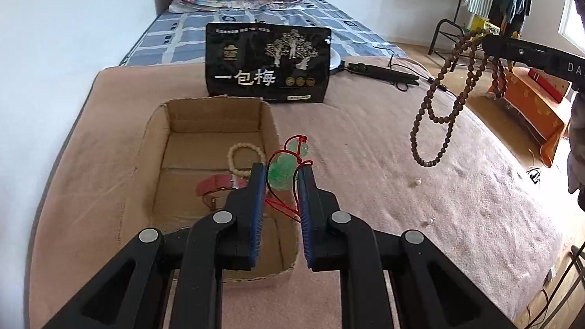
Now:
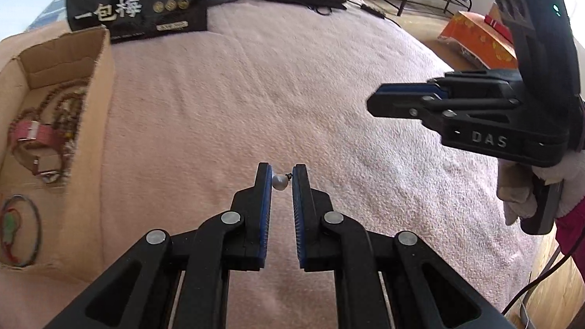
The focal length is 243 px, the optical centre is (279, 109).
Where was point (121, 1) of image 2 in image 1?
[259, 71]
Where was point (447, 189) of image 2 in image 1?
[481, 227]
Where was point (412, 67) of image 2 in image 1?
[465, 138]
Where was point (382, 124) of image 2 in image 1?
[445, 183]
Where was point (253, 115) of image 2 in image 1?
[371, 176]
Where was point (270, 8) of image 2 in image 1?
[362, 83]
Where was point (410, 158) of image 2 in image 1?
[460, 206]
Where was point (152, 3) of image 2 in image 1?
[285, 77]
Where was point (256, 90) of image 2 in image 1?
[369, 158]
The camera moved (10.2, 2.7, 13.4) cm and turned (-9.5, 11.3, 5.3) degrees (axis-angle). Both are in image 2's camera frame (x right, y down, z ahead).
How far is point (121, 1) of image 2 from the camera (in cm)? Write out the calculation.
Match in image 1: (259, 71)
Lens distortion: too large to triangulate
Depth by eye ≈ 27.6 cm
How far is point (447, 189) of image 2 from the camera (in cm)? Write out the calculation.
Match in image 1: (481, 227)
Lens distortion: too large to triangulate
Depth by eye ≈ 20.6 cm
